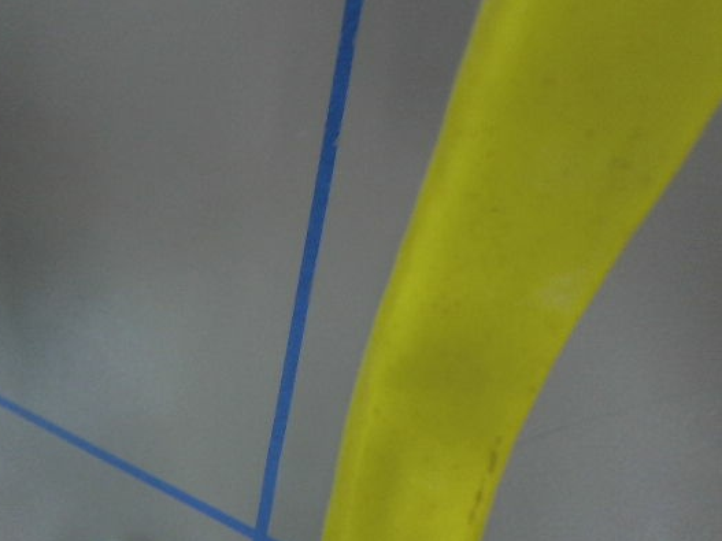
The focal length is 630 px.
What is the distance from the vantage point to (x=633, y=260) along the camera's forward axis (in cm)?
31.4

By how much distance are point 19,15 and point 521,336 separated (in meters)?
0.46

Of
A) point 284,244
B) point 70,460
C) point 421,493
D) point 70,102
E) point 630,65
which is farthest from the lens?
point 70,460

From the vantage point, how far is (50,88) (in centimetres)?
43.7

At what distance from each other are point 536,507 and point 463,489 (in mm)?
270

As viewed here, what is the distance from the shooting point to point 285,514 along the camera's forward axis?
43.8 centimetres

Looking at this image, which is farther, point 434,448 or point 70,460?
point 70,460

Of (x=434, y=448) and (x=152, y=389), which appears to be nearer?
(x=434, y=448)

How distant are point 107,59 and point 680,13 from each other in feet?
1.30

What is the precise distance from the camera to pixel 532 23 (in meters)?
0.09

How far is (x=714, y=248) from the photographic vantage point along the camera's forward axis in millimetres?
299

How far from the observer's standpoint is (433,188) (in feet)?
0.35

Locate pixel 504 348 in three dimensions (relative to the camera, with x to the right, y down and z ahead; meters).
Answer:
(0.024, 0.013, 0.105)

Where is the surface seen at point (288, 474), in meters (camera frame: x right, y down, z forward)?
(-0.050, 0.140, 0.429)

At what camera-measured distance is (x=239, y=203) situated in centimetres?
39.7

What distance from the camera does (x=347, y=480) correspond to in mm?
125

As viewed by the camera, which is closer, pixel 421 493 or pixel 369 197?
pixel 421 493

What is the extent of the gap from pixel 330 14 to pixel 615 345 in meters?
0.23

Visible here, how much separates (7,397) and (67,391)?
79 millimetres

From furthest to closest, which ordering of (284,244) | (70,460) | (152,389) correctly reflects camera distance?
(70,460)
(152,389)
(284,244)

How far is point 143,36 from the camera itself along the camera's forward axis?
39.7 centimetres

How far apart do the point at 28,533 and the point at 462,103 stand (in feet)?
2.06

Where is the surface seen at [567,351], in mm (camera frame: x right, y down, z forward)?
(107, 42, 334)
